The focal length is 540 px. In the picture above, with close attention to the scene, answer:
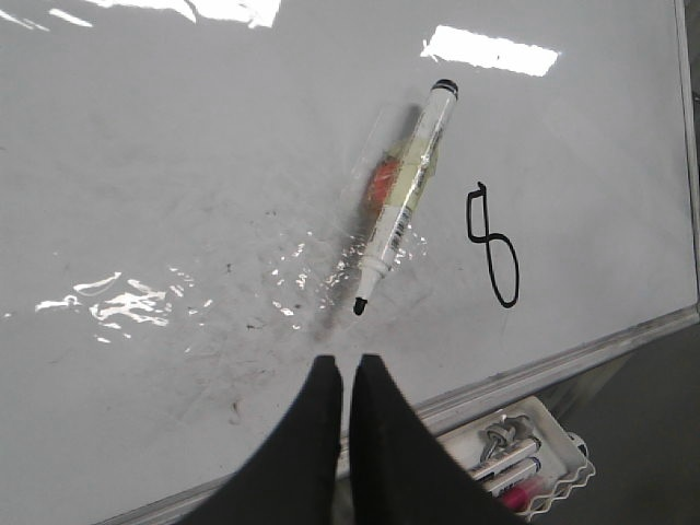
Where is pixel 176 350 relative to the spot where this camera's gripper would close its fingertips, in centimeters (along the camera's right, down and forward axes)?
(-6.7, 1.0, 9.4)

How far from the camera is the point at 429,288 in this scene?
306 mm

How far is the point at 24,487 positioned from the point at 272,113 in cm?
16.9

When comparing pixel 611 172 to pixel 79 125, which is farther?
pixel 611 172

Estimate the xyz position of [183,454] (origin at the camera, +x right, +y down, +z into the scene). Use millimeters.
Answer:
(-65, 83, 211)

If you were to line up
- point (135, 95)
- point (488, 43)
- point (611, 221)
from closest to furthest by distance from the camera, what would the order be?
point (135, 95), point (488, 43), point (611, 221)

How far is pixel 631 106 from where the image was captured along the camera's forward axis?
1.591ft

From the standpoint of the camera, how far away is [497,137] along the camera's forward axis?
353mm

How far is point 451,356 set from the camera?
0.315 meters

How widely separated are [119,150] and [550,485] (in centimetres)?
49.9

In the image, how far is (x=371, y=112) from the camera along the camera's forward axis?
0.926 feet

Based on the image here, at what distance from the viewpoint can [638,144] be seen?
0.492 metres

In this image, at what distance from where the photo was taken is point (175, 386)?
210 millimetres

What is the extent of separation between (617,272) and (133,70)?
410mm

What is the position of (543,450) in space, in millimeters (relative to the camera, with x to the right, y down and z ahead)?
(197, 214, 557)

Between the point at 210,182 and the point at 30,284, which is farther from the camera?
the point at 210,182

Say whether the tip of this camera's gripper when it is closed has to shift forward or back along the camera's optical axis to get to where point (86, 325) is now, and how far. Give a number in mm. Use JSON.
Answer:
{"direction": "forward", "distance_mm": 74}

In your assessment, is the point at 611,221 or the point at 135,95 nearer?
the point at 135,95

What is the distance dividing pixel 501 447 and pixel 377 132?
375 millimetres

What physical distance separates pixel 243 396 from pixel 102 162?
0.357 ft

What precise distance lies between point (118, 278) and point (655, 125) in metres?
0.508

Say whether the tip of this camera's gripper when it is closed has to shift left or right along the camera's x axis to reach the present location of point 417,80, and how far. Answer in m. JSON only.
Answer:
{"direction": "right", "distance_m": 0.038}

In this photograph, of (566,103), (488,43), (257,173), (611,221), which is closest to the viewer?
(257,173)

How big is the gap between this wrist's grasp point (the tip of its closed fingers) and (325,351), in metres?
0.143

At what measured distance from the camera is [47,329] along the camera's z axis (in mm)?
183

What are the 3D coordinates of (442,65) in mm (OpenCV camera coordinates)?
(54, -104, 320)

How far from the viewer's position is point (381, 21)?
0.948 ft
